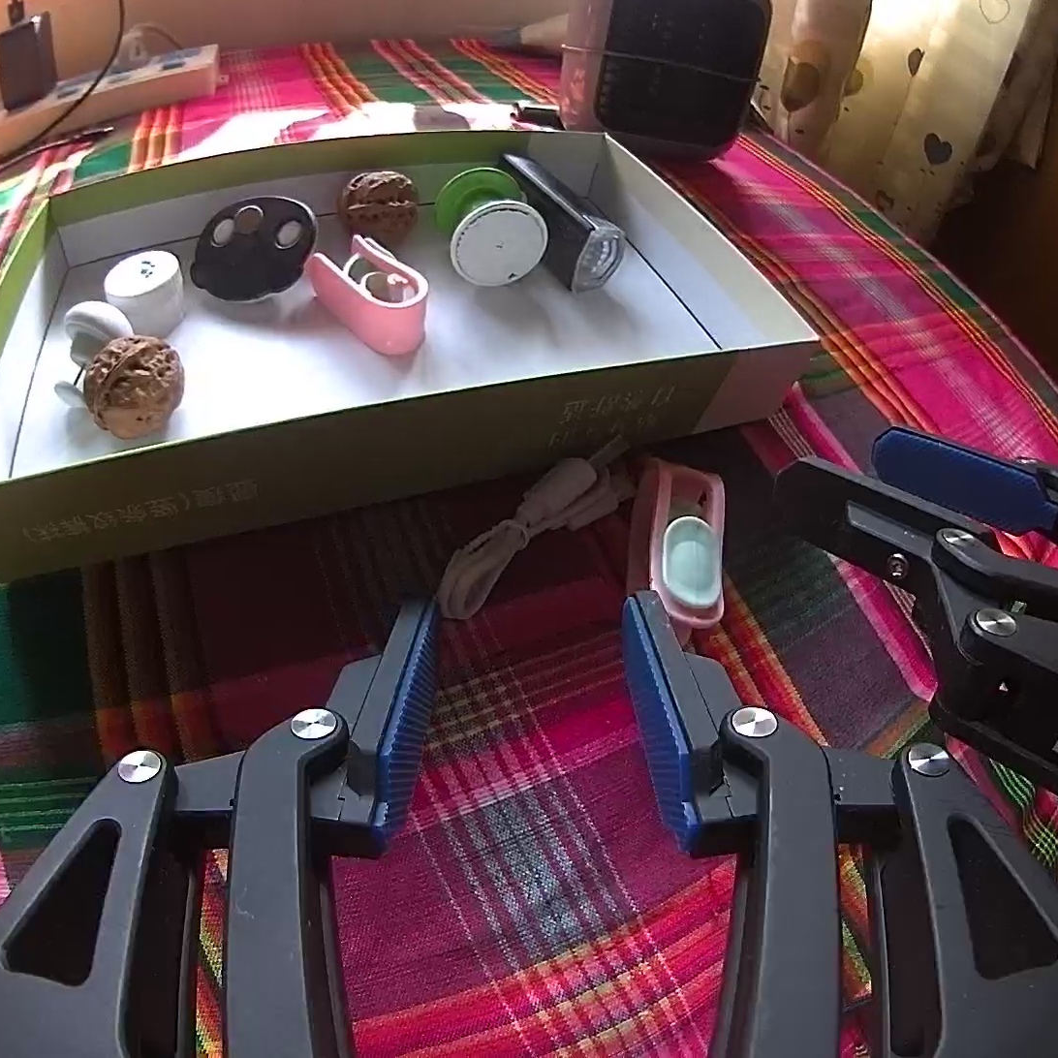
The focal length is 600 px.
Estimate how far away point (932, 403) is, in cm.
22.2
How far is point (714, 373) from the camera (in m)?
0.15
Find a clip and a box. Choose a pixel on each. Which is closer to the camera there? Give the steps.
Clip: pixel (377, 295), depth ≈ 17.9 cm
Box: pixel (296, 421), depth ≈ 10.8 cm
Compare the depths: 10.8 < 17.9
Closer: box
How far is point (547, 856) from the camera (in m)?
0.10
